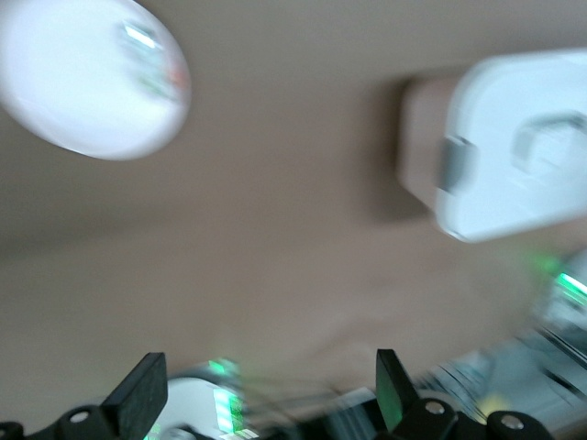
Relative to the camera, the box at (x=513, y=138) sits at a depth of 18.2 inches.
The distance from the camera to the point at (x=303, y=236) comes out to 24.2 inches.
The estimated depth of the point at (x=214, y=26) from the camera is 16.9 inches.
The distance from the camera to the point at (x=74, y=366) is 22.5 inches.
